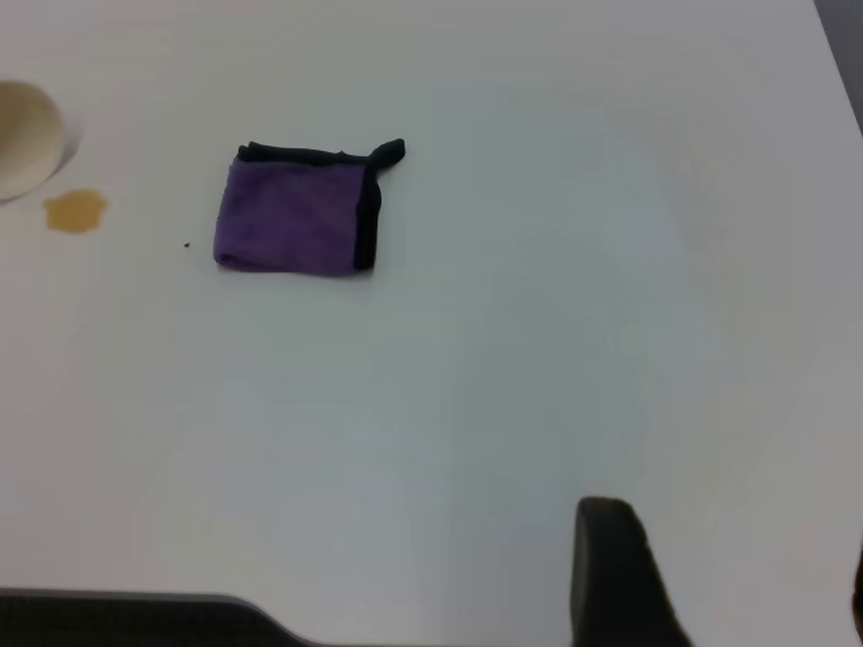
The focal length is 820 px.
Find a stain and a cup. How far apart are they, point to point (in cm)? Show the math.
Stain: at (74, 210), depth ≈ 59.7 cm
Cup: at (24, 142), depth ≈ 62.0 cm
Gap across the image ≈ 7.2 cm
Depth gap = 62.0 - 59.7 = 2.3 cm
Total distance = √(gap across the image² + depth gap²) = √(7.2² + 2.3²) = 7.6 cm
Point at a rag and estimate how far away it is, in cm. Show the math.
Position in the image: (300, 216)
Edges: (223, 198), (379, 209)
Size in pixels = √((379 - 223)² + (209 - 198)²) = 156 px
Actual size ≈ 11.2 cm
Depth = focal length × actual size / size in pixels = 820 × 11.2 / 156 = 58.9 cm
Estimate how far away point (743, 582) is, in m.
0.47
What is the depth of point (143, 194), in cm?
60.7
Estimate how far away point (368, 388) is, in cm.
52.8
